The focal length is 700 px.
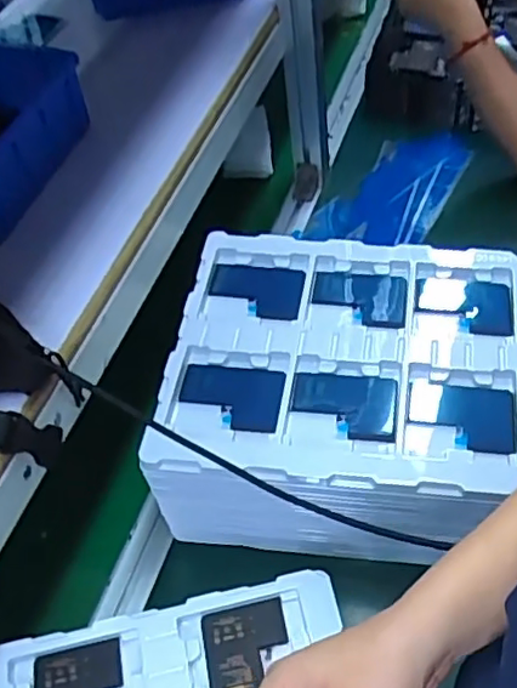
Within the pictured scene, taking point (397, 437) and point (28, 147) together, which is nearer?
point (397, 437)

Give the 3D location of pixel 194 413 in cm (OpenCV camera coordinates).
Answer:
(-5.1, 6.2, 60.7)

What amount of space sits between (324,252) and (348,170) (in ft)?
1.131

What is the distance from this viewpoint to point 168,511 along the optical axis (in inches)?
24.63

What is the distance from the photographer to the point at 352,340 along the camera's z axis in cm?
64.2

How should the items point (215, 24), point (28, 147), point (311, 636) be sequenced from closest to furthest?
1. point (311, 636)
2. point (28, 147)
3. point (215, 24)

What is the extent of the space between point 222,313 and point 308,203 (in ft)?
1.152

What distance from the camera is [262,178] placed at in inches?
40.54

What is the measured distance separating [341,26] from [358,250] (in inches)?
28.10

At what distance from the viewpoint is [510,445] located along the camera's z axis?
548mm

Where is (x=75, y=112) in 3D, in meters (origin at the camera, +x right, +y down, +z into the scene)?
(-0.159, -0.202, 0.709)

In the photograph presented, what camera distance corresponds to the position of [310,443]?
56.9cm

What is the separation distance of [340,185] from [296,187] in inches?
2.39

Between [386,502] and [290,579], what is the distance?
10.2cm

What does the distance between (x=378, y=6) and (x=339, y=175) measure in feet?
1.385

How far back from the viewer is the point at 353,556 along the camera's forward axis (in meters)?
0.627

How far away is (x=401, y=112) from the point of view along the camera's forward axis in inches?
40.36

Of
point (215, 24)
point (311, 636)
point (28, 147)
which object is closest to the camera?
point (311, 636)

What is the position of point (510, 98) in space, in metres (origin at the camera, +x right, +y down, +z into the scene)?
(0.313, -0.294, 0.885)

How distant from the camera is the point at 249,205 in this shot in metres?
1.022

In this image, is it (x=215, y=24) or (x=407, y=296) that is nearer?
(x=407, y=296)

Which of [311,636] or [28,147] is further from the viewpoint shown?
[28,147]

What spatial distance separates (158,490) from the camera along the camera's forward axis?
1.976ft
